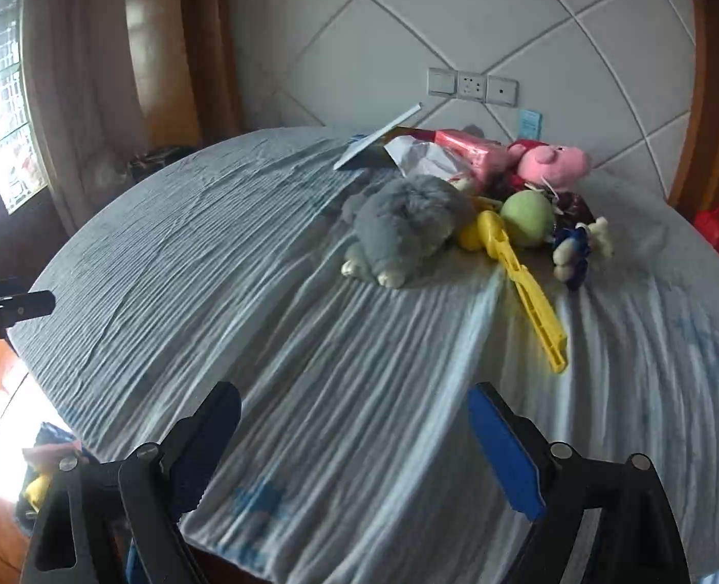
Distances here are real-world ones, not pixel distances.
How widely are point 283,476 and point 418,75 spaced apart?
948mm

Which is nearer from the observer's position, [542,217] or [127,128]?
[542,217]

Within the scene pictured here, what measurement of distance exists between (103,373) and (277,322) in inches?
7.52

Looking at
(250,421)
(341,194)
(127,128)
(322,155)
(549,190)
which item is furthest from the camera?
(127,128)

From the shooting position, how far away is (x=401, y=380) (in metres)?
0.225

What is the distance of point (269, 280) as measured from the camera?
31.2 centimetres

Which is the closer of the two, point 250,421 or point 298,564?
point 298,564

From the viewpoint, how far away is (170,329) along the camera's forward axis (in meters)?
0.269

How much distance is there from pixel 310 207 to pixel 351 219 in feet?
0.281

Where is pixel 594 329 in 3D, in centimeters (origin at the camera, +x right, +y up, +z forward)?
(22.9, -3.5, 24.3)

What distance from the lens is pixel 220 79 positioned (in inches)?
30.13

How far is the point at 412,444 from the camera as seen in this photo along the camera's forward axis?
0.616 ft

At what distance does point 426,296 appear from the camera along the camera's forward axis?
29.0 cm

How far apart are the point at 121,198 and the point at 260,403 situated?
2.228 ft

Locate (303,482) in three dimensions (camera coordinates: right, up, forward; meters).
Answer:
(-0.035, -0.119, 0.170)

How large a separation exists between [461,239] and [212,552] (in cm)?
35.6

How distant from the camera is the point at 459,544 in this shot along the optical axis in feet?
0.439

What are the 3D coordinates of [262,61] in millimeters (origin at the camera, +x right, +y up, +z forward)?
(-312, 756, 798)

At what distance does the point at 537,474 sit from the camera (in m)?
0.059

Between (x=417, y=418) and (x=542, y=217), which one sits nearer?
(x=417, y=418)

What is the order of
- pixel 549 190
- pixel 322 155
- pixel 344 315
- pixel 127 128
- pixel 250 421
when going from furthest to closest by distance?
pixel 127 128
pixel 322 155
pixel 549 190
pixel 344 315
pixel 250 421

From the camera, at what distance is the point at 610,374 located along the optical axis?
0.205 metres

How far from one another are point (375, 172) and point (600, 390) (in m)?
0.461
